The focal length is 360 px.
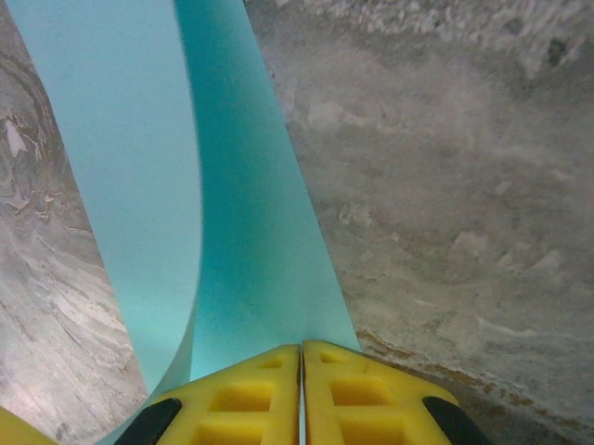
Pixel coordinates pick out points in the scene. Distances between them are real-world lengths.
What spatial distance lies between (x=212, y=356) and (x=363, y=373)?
0.066 metres

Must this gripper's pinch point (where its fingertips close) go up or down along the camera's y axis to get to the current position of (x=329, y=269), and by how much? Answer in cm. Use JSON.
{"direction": "up", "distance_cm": 2.5}

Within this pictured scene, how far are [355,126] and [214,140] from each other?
0.040 meters

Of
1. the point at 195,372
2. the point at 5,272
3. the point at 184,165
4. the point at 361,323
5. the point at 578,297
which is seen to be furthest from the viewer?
the point at 5,272

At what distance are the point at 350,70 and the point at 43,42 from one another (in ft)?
0.434

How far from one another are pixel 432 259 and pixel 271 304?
0.045 metres

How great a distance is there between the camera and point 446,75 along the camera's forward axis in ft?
0.190

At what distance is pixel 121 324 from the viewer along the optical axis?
16.3 cm

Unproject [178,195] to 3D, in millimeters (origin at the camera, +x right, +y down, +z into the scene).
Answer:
(-36, -8, 108)

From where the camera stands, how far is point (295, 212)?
0.274 ft

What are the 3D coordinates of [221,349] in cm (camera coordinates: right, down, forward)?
(-2.5, 4.1, 11.7)

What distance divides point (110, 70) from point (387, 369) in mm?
117

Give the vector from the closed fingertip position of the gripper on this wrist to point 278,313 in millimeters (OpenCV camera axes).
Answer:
(-6, -11, 2)

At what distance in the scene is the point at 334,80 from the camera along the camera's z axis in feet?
0.230

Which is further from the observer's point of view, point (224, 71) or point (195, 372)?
point (195, 372)

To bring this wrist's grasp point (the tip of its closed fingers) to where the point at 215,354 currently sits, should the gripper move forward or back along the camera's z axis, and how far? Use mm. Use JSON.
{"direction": "forward", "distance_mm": 26}

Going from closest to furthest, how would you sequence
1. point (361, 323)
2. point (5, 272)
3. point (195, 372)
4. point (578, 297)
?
point (578, 297), point (361, 323), point (195, 372), point (5, 272)

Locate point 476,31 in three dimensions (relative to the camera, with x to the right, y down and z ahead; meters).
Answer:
(0.027, -0.029, 0.054)

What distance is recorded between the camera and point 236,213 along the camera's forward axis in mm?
95

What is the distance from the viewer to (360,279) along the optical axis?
7.9 cm

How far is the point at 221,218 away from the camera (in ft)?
0.325

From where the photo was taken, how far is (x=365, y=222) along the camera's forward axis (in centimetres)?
7.4

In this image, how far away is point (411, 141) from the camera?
0.064 m

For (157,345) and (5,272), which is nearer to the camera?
(157,345)

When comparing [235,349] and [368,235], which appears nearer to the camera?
[368,235]

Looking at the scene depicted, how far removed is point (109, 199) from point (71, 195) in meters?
0.036

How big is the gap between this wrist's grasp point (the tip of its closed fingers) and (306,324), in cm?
1.0
